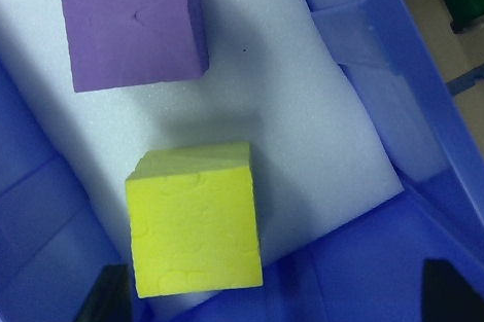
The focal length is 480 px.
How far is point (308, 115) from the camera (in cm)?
27.5
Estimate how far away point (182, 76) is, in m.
0.21
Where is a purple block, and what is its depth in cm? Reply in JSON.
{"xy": [131, 19], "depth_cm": 20.9}
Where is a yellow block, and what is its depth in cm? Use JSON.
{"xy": [194, 219], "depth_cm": 22.3}
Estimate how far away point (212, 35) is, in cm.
27.0
